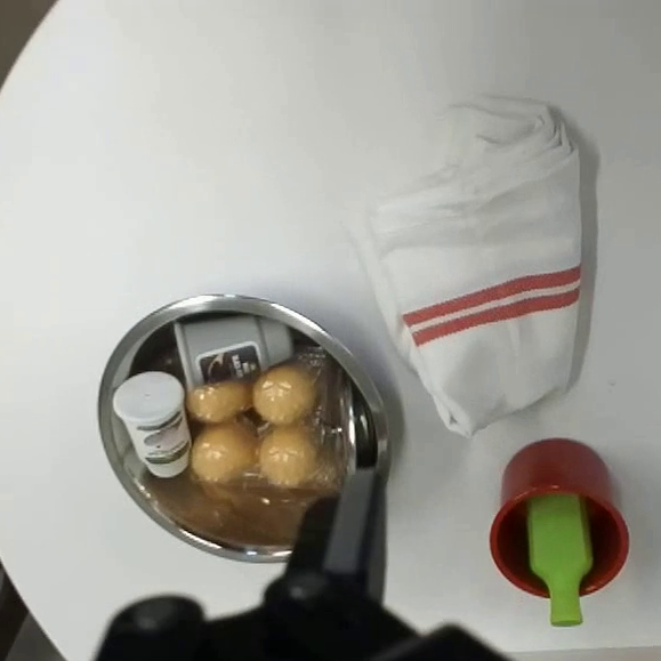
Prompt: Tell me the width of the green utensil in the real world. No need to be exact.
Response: To fit around the green utensil, the fingers should spread 0.04 m.

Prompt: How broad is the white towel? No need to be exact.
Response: The width across the white towel works out to 0.14 m.

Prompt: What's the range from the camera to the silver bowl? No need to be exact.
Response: Relative to the camera, the silver bowl sits at a depth of 0.52 m.

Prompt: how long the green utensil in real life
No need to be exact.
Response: Tip to tip, the green utensil measures about 0.09 m.

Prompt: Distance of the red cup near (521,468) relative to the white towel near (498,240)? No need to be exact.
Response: The estimated distance from the red cup to the white towel is 0.16 m.

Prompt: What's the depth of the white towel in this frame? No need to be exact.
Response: The camera is separated from the white towel by 0.52 m.

